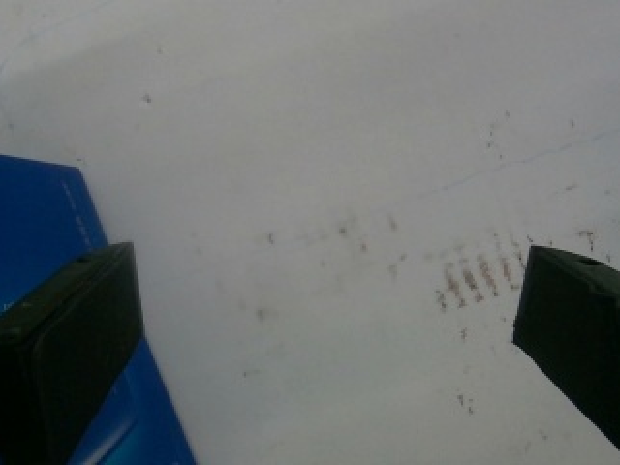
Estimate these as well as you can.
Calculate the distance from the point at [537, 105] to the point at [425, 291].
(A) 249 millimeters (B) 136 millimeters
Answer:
B
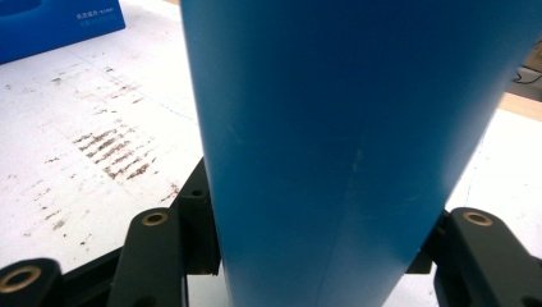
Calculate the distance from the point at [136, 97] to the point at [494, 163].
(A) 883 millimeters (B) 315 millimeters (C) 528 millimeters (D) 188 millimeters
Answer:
B
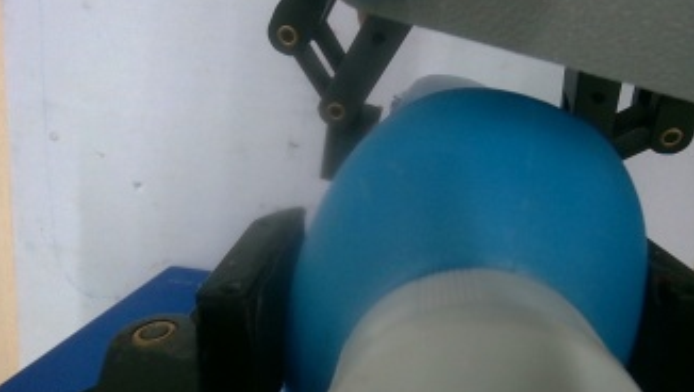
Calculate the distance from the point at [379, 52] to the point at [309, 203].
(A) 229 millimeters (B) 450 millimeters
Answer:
A
